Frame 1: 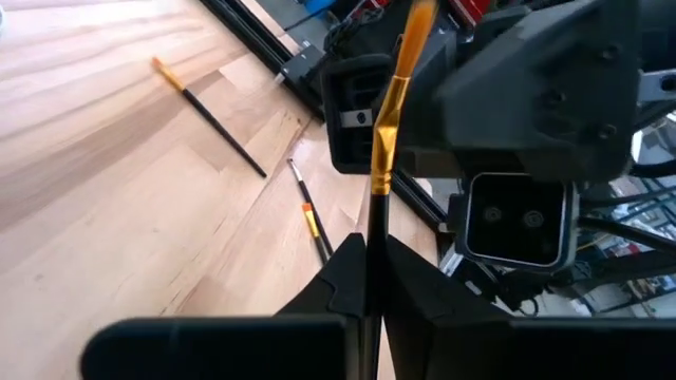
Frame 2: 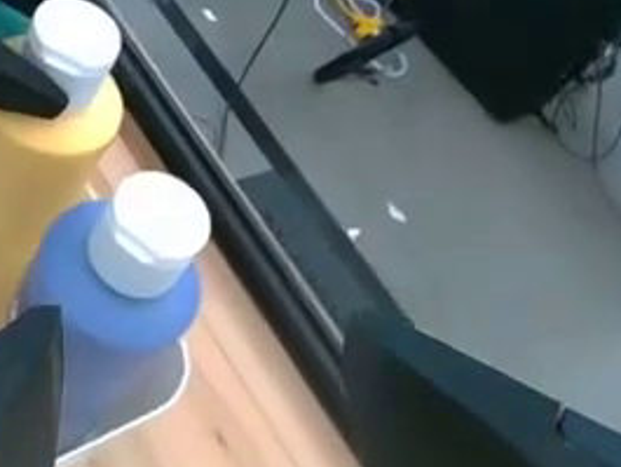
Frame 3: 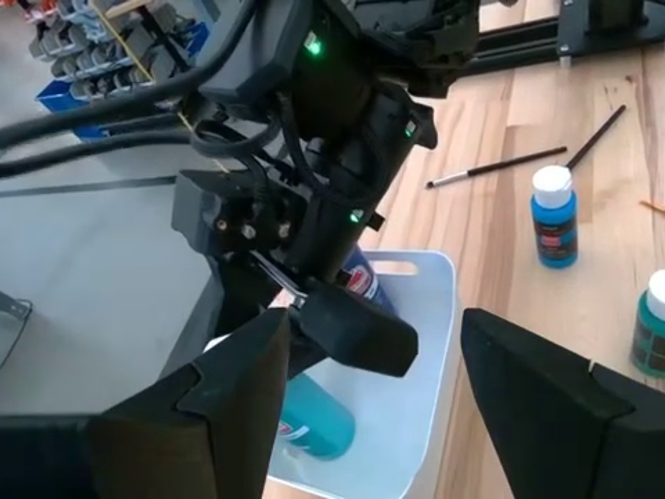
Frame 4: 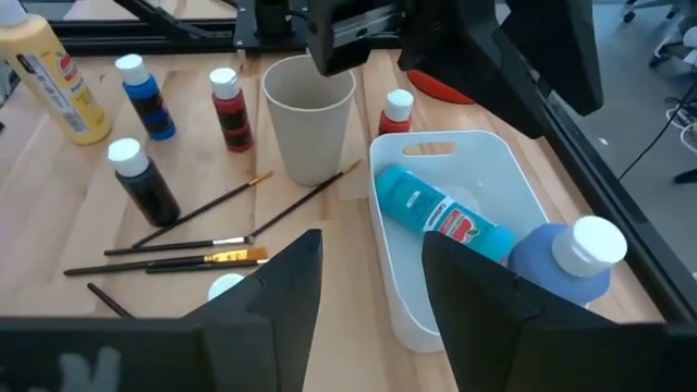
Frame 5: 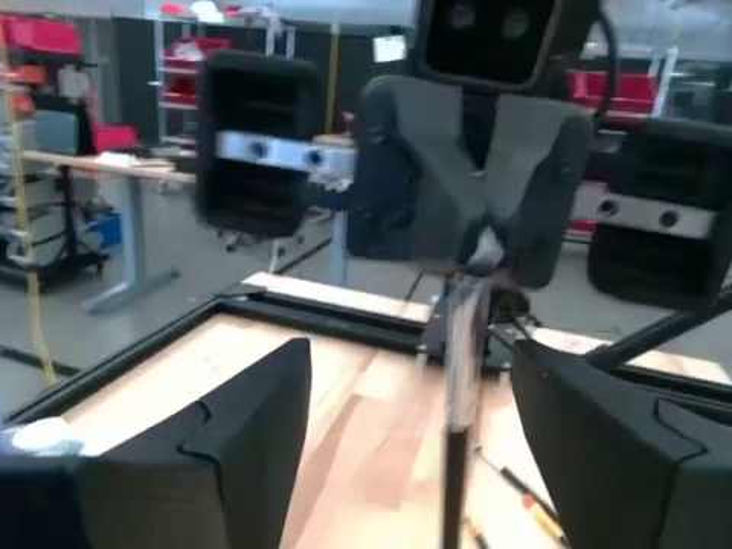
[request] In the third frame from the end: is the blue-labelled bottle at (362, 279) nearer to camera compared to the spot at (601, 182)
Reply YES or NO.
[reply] YES
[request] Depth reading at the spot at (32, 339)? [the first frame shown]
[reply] 7.2 in
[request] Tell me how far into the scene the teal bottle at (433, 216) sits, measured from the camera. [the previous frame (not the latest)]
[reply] 12.9 in
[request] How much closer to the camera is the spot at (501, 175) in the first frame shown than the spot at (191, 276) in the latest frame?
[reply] 116.0 in
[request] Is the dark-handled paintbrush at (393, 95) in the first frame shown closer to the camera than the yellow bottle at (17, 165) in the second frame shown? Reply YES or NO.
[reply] YES
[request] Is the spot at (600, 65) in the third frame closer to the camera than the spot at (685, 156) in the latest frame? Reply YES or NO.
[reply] NO
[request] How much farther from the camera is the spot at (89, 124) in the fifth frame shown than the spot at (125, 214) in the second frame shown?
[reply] 84.7 in
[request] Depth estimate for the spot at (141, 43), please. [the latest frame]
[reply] 189.2 in
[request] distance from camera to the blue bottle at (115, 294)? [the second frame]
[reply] 7.9 in
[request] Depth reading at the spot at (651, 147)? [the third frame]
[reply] 17.1 in
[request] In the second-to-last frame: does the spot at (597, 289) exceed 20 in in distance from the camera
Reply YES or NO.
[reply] NO
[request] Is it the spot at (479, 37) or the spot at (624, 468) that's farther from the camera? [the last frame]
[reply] the spot at (479, 37)
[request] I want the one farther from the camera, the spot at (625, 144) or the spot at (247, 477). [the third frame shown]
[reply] the spot at (625, 144)
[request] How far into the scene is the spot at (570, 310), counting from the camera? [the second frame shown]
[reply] 83.3 in
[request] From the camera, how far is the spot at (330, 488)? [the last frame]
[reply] 16.6 in
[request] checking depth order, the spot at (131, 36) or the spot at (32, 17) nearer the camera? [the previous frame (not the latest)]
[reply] the spot at (32, 17)
